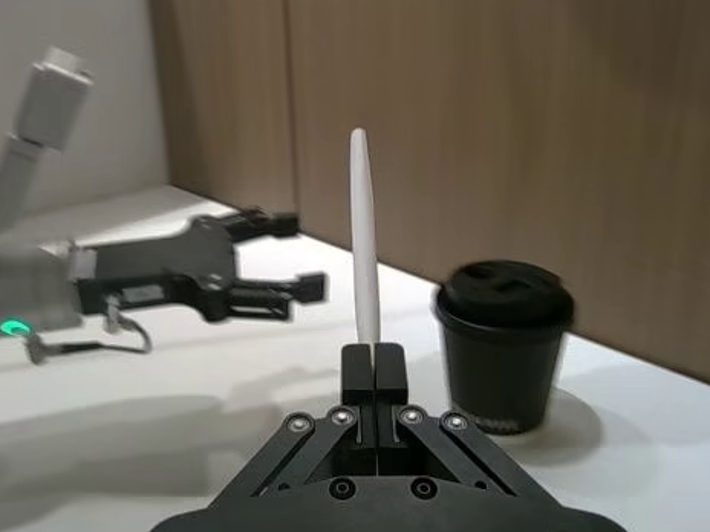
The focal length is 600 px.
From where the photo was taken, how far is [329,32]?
0.601m

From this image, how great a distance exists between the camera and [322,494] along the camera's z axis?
117 millimetres

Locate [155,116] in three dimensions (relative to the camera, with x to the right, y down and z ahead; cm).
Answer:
(-33.4, -24.9, 97.9)

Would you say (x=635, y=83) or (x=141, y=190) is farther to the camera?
(x=141, y=190)

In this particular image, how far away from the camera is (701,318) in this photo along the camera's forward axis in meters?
0.448

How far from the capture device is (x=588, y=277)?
499 millimetres

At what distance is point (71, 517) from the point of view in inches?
13.34

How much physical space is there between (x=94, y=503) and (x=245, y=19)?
1.784ft

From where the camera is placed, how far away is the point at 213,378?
450mm

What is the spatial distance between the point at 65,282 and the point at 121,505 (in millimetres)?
131

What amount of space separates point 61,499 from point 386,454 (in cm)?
28.2

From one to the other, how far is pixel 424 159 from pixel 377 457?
1.476ft

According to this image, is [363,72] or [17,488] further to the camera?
[363,72]

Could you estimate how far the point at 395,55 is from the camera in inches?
21.80

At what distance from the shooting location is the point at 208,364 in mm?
465

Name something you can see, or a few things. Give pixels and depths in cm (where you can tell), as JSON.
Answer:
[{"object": "cup", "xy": [502, 343], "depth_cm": 36.8}, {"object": "straw", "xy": [361, 236]}]

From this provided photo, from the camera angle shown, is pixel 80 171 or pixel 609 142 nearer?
pixel 609 142

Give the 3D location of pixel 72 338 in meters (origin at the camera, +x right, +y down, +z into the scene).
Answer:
(-0.237, 0.061, 0.499)
